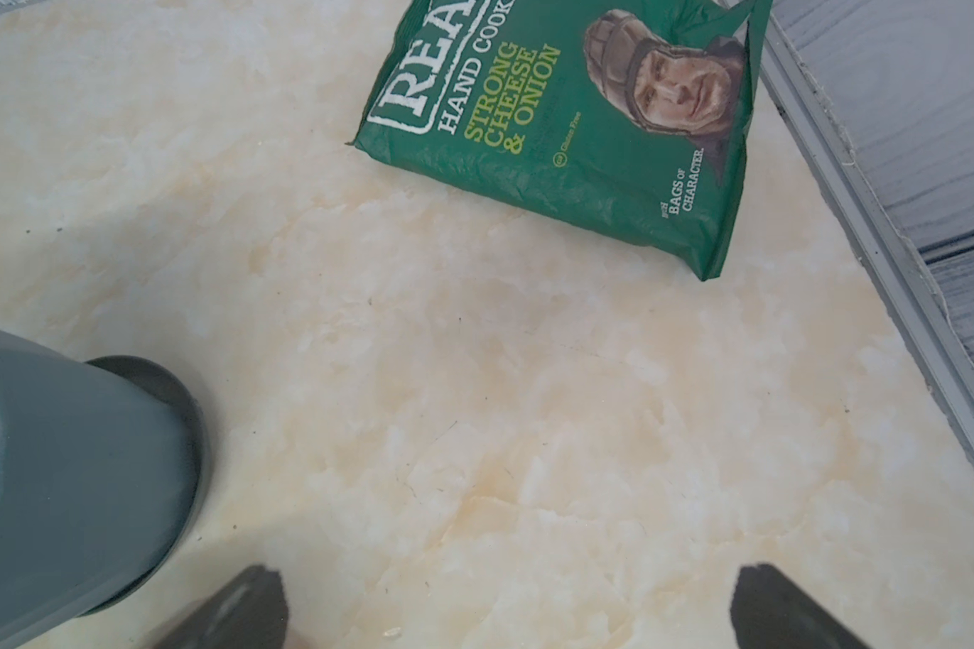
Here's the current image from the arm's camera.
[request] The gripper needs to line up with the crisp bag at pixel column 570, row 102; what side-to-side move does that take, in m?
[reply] right 0.036
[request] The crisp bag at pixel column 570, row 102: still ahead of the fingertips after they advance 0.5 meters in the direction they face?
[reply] No.
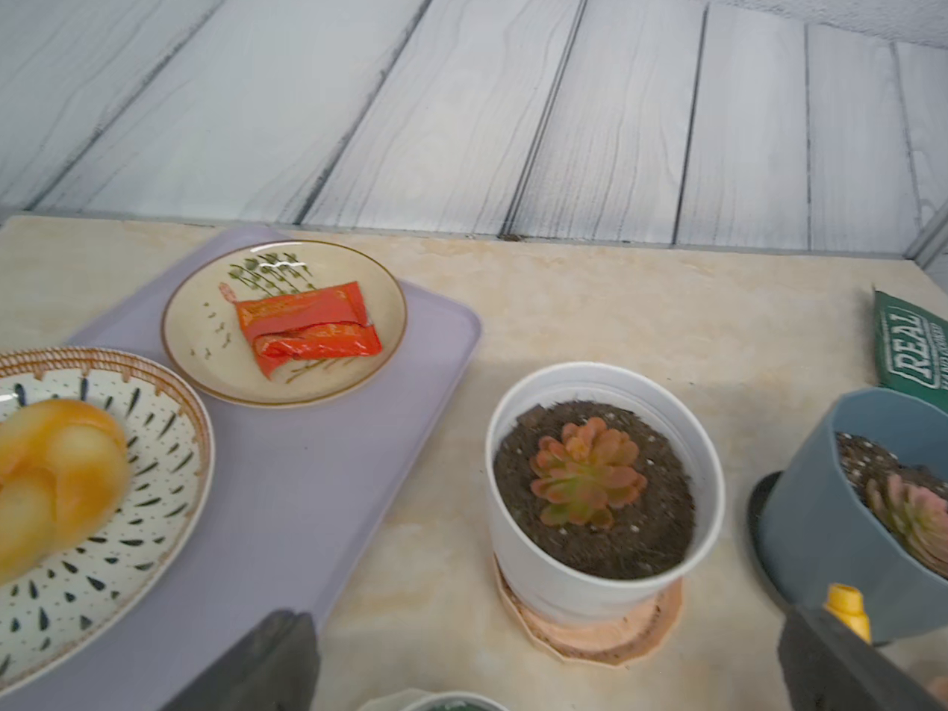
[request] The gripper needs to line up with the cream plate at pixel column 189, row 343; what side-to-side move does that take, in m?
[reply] left 0.261
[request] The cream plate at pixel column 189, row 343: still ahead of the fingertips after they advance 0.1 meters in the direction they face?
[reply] Yes.
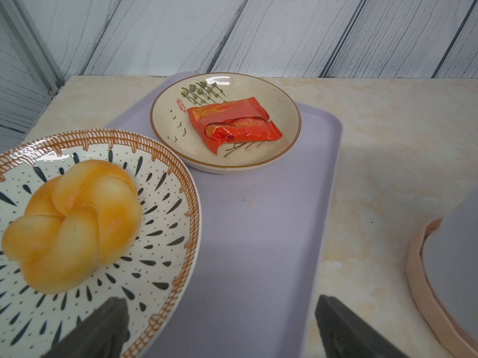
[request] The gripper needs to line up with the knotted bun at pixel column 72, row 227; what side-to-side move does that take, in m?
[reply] left 0.101
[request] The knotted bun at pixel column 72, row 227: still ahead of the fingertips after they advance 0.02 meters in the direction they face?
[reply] Yes.
